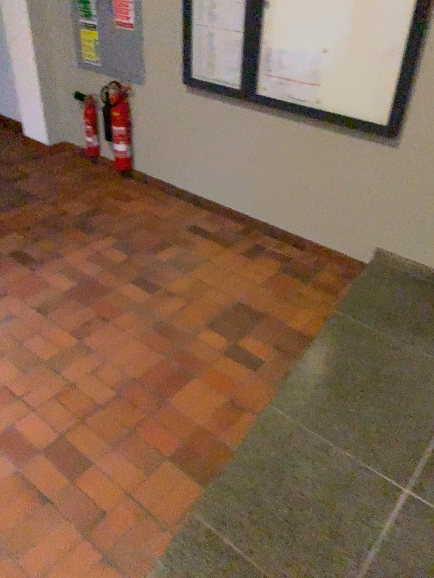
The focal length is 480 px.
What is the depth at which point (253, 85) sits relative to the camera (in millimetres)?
2998

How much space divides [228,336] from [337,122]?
1.37 metres

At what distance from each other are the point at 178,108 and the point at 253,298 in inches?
63.6

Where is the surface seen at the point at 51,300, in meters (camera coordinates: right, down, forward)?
(-0.92, 0.10, 2.71)

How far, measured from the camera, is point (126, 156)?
3936 millimetres

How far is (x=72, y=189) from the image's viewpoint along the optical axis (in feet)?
12.7

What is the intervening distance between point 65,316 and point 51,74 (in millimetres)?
2567

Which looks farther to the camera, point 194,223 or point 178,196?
point 178,196

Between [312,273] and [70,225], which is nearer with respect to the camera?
[312,273]

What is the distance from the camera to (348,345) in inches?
89.0

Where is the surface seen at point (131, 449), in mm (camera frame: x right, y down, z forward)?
(-341, 669, 1938)

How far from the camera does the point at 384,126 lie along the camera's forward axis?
2.58 meters

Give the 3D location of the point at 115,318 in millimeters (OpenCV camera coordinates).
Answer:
(-542, 191, 2598)

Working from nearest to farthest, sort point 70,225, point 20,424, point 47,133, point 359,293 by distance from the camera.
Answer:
point 20,424
point 359,293
point 70,225
point 47,133

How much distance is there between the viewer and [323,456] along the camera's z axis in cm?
176

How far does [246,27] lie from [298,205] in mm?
1117

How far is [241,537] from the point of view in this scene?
151 cm

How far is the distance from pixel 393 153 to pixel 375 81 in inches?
15.2

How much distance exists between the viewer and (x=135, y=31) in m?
3.47

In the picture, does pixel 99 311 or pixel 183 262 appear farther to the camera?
pixel 183 262

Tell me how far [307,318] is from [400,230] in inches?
29.8

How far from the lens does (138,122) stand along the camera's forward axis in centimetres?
381

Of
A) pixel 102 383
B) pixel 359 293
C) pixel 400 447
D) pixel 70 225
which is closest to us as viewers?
pixel 400 447
